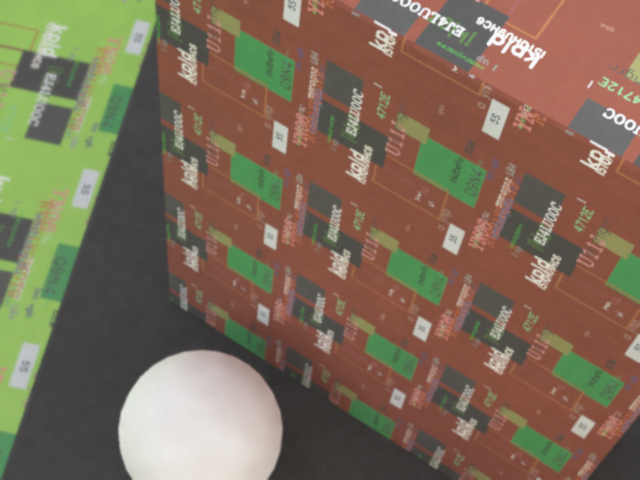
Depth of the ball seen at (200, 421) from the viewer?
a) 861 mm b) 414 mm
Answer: b
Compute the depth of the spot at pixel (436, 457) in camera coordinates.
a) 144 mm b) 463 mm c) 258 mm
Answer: b
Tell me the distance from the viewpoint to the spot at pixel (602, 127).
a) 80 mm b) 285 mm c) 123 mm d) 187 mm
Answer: b
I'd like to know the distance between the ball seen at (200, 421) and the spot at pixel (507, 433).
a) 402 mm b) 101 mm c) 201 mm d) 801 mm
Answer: b
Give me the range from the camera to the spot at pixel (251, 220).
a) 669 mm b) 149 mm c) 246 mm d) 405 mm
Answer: d
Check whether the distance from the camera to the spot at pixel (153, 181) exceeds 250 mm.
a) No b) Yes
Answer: b
